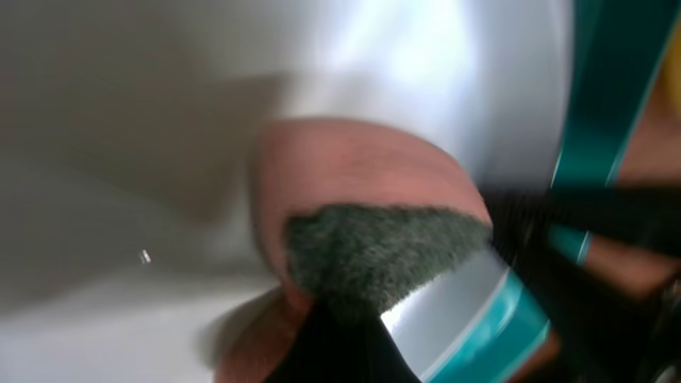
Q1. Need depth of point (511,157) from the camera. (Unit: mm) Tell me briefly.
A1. Point (511,157) lies at roughly 119mm from the camera.

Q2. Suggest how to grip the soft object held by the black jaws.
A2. Squeeze gently but firmly.

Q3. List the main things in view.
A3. A soft pink and dark green object, black gripper parts, a pale shiny surface and a teal band are in view.

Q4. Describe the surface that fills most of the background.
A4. It is a smooth, shiny, pale grey or white surface with a teal edge on the right.

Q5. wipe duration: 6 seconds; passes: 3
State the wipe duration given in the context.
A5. The wipe duration is 6 seconds.

